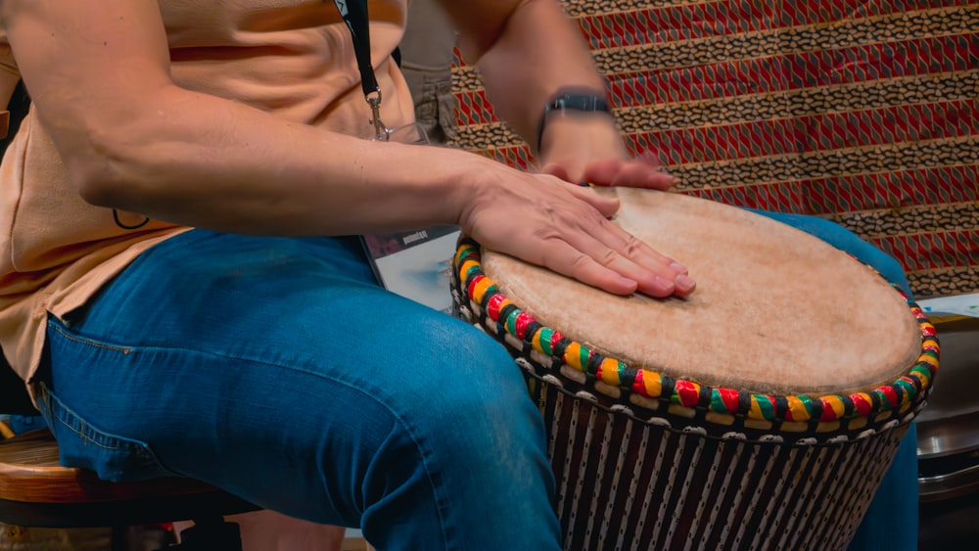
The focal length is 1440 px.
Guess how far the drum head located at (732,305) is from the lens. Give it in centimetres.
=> 105 cm
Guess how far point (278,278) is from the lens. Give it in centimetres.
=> 103 cm
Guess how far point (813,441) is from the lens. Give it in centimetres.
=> 100 cm
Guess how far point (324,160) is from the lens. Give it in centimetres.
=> 100 cm
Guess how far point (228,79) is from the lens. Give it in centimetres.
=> 108 cm
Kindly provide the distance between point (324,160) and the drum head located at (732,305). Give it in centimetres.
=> 31 cm
